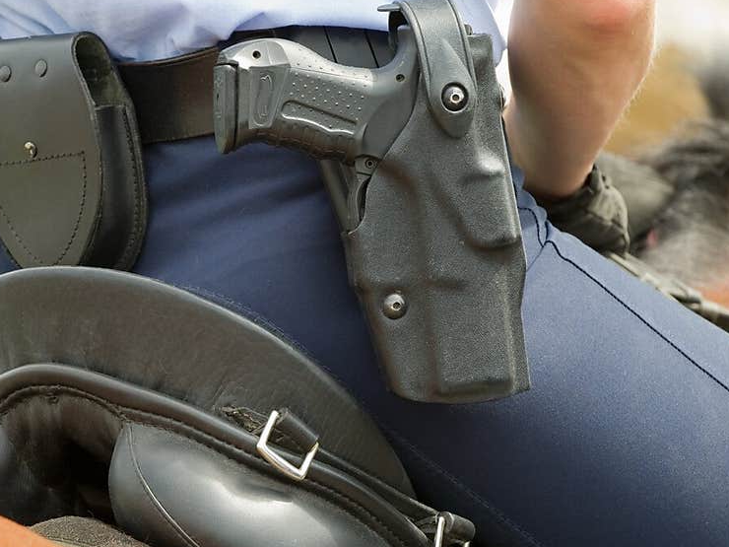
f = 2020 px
Measured from the camera, the black handcuff pouch at pixel (x=58, y=151) is 1.080 meters away.
